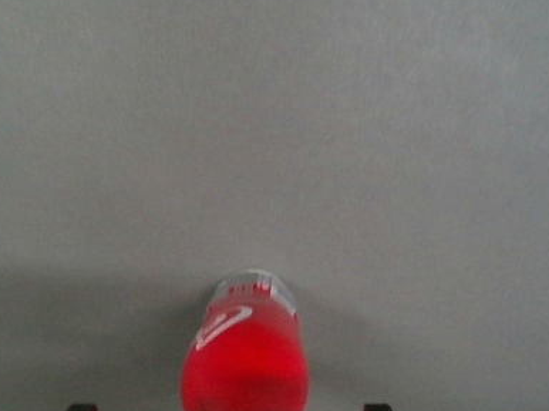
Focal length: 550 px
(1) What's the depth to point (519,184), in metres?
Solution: Approximately 0.322 m.
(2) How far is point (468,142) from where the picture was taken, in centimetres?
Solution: Looks like 32.0 cm.
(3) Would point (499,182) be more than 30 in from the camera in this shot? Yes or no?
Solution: No
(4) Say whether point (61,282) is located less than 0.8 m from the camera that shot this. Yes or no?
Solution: Yes
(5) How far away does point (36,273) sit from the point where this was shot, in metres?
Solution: 0.318 m or so.
